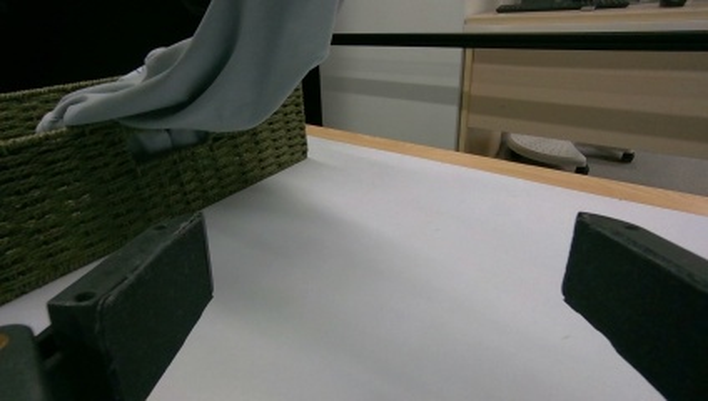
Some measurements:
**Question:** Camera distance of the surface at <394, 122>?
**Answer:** The camera sees the surface at <394, 122> at a depth of 1618 mm.

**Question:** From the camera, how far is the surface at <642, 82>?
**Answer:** Along the camera's viewing axis, the surface at <642, 82> is 1092 mm out.

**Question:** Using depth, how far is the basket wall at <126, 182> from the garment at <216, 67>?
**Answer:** From the basket wall at <126, 182> to the garment at <216, 67> it is 149 mm.

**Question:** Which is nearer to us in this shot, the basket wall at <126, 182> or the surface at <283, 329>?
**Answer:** Between the basket wall at <126, 182> and the surface at <283, 329>, the one closer to the camera is the surface at <283, 329>.

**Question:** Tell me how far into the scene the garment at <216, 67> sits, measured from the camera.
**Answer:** The garment at <216, 67> sits 280 mm from the camera.

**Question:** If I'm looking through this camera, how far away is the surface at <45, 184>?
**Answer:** The camera is separated from the surface at <45, 184> by 291 mm.

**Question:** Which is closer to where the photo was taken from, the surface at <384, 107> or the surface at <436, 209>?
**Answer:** Between the surface at <384, 107> and the surface at <436, 209>, the one that comes first in depth is the surface at <436, 209>.

